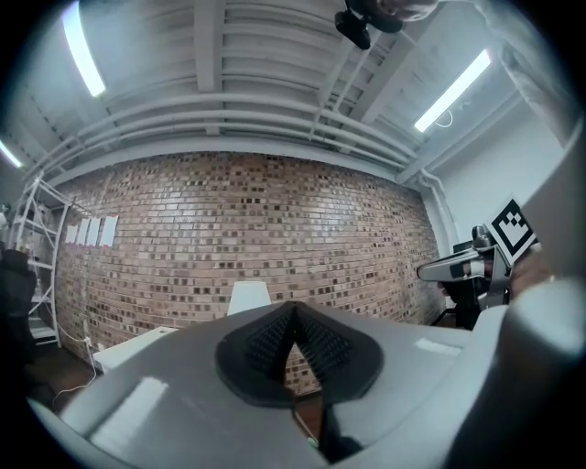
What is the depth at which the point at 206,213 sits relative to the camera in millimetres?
1024

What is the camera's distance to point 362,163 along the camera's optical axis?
5.870ft

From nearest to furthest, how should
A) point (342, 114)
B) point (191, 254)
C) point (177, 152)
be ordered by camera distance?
point (191, 254) < point (177, 152) < point (342, 114)

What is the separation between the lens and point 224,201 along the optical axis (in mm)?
1095

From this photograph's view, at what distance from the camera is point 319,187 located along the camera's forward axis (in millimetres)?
1407

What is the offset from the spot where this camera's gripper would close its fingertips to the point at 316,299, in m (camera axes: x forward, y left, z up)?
(0.935, -0.190, -0.481)

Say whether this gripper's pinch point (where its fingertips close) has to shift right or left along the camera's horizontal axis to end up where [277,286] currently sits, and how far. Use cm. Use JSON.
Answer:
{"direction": "left", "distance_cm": 11.4}

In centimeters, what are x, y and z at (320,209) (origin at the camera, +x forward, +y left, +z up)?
(132.2, -28.5, 24.5)

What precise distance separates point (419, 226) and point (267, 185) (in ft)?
7.908

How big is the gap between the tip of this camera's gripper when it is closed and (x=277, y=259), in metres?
0.976

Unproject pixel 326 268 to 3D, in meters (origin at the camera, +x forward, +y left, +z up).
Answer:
(1.148, -0.297, -0.299)

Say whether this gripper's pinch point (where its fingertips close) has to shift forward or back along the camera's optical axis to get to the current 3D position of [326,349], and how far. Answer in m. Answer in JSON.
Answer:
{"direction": "back", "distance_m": 0.044}

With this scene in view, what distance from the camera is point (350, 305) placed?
43.32 inches

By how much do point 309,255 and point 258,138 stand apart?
1435 millimetres

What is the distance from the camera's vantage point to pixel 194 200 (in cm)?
102.8

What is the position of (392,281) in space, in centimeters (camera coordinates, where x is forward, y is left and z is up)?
(130.2, -112.6, -53.4)

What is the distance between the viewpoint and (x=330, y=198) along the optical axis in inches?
55.17

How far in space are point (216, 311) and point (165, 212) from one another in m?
0.928

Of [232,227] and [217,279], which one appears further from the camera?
[232,227]

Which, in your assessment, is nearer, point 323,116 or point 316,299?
point 316,299

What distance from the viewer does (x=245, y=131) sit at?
1.503 meters

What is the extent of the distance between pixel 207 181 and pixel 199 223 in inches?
16.48

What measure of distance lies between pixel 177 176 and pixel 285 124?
4.149 ft

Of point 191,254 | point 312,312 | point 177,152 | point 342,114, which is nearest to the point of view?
point 312,312

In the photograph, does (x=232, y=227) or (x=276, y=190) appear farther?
(x=276, y=190)

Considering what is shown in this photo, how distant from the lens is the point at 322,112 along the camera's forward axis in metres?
1.075

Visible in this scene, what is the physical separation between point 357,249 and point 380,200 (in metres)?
0.883
